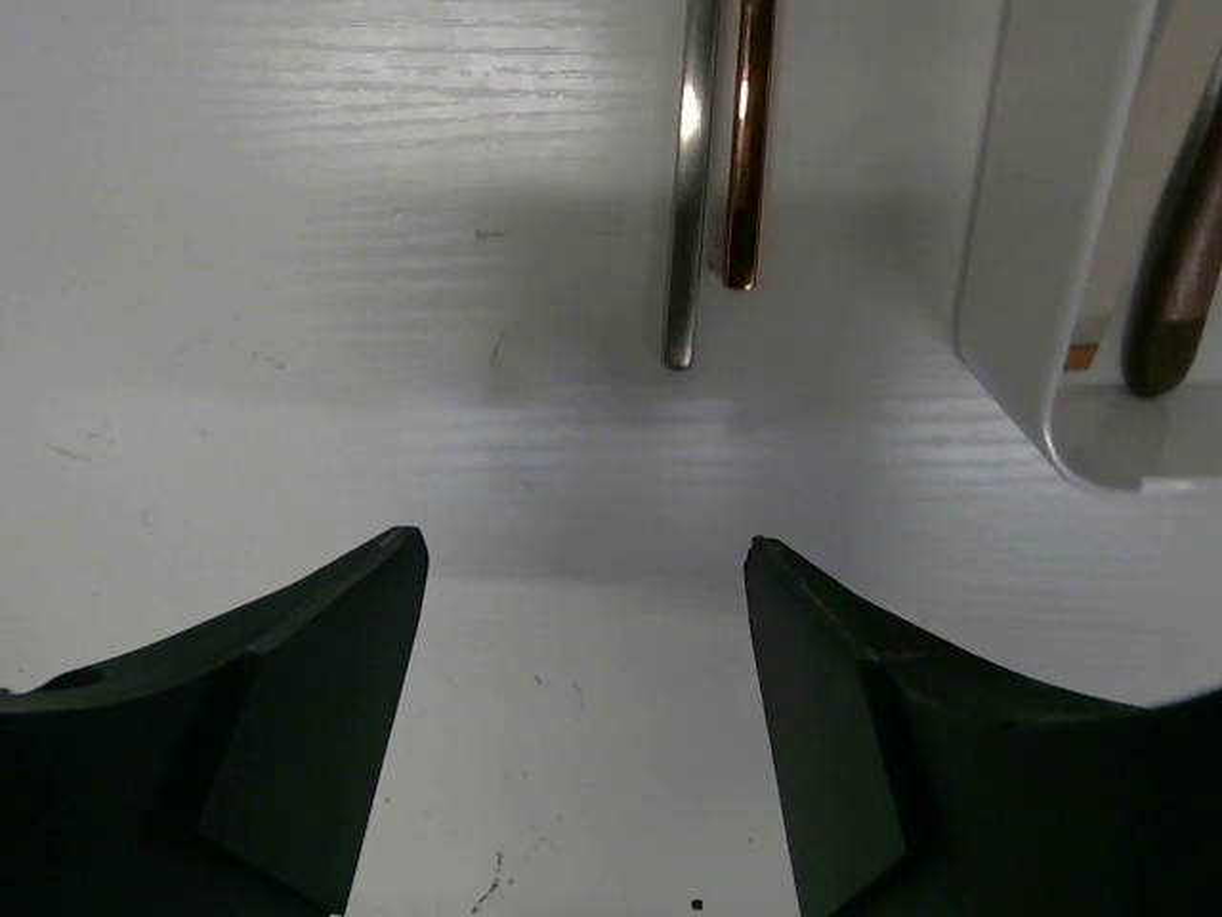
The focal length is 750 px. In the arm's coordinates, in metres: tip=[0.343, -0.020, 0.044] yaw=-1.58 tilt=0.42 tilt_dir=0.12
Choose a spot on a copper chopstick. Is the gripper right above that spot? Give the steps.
Copper chopstick: at (757, 27)
Going straight down, the gripper lands at: (594, 472)
Error right in the image ≈ 0.029 m
Error up in the image ≈ 0.092 m
Image right, in the arm's axes = (cos(yaw), sin(yaw)) = (cos(-1.58), sin(-1.58)) = (-0.009, -1.000)
Image up, in the arm's axes = (-sin(yaw), cos(yaw)) = (1.000, -0.009)
Move = error right × image right + error up × image up = 0.029 × (-0.009, -1.000) + 0.092 × (1.000, -0.009) = (0.092, -0.030) m
Target = tip + move = (0.343, -0.020) + (0.092, -0.030) = (0.435, -0.050) m
Distance to move = √(0.092² + (-0.030)²) = 0.097 m
Lined up (within 0.02 m)? 0.097 ≥ 0.02, so no
